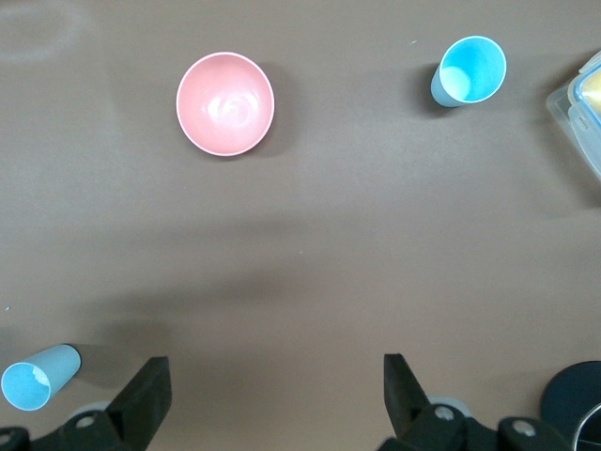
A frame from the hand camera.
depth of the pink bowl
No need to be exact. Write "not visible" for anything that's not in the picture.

513 mm

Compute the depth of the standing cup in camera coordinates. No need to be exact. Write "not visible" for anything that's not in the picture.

485 mm

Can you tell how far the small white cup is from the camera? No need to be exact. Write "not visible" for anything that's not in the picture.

not visible

